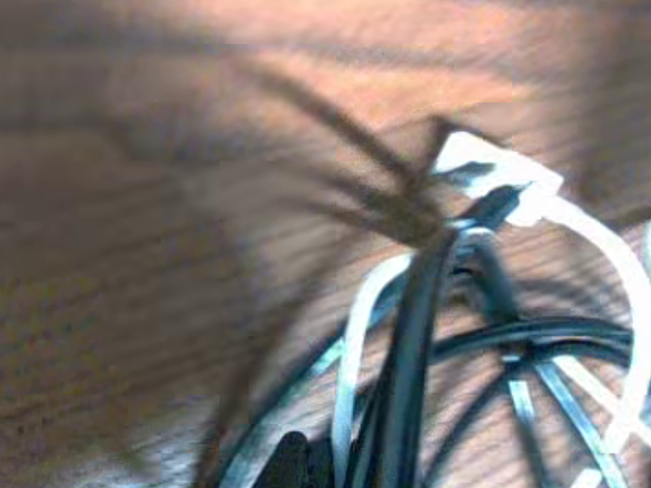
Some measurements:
Next: pixel (x=6, y=322) or pixel (x=489, y=317), which is closer to the camera?
Answer: Pixel (x=6, y=322).
Check: pixel (x=134, y=264) nearer than 8.5 centimeters to camera? (Y/N)
Answer: N.
What's the range from the camera to pixel (x=163, y=181)?
Answer: 11.4 centimeters.
Which has the larger distance to the camera, pixel (x=233, y=33) or pixel (x=461, y=406)?
Answer: Pixel (x=461, y=406).
Straight-line distance, pixel (x=233, y=33) to pixel (x=163, y=181)?
Answer: 3.4 centimeters.
Depth to pixel (x=373, y=454), please.
Answer: 7.4 centimeters.
how far apart pixel (x=461, y=406) and pixel (x=134, y=264)
Answer: 8.3 centimeters.
